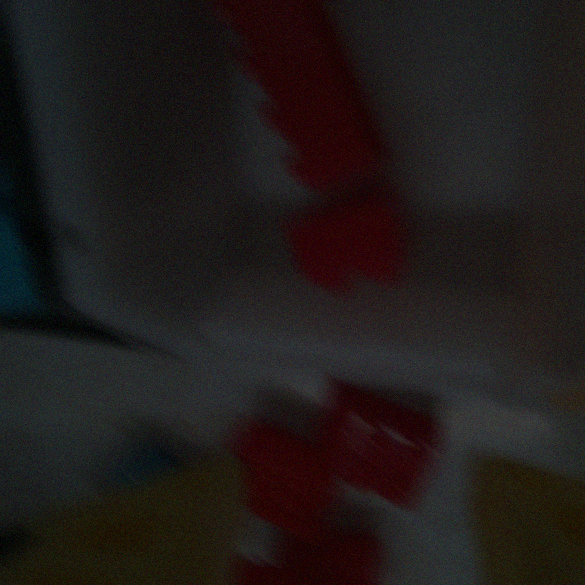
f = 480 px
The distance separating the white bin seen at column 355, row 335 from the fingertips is 0.055 meters.
